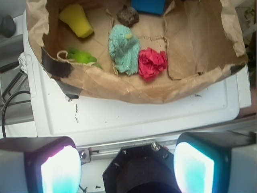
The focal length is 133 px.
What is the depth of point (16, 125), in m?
0.296
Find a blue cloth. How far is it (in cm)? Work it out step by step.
Position in the image: (123, 50)
Endpoints: (121, 73), (126, 26)
Span in the image = sqrt((126 - 121)^2 + (73 - 26)^2) = 47 px
Real span: about 7.6 cm
Depth = focal length * real span / span in the image = 133 * 7.6 / 47 = 21.5 cm
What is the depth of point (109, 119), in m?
0.264
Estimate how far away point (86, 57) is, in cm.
22.7
